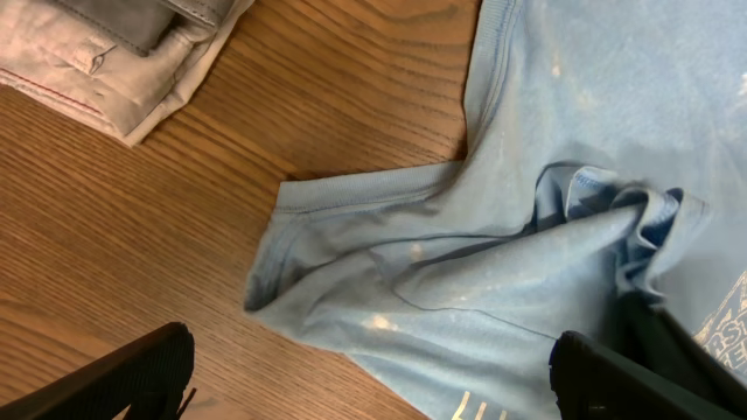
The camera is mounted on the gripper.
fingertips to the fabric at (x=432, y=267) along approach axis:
5 in
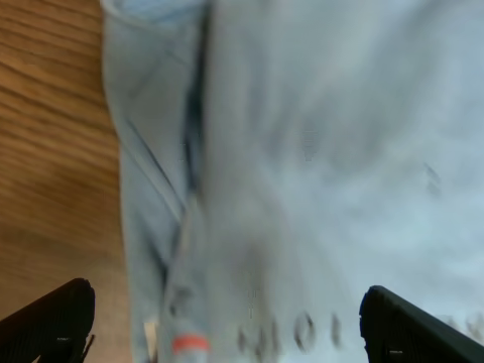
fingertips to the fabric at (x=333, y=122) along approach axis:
3 in
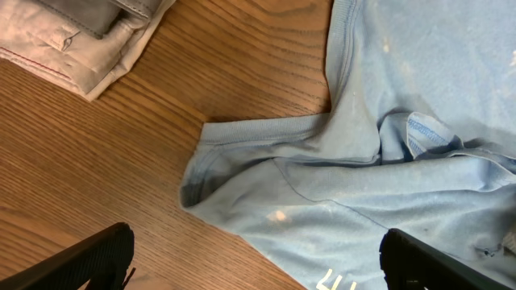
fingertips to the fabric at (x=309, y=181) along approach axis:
5 in
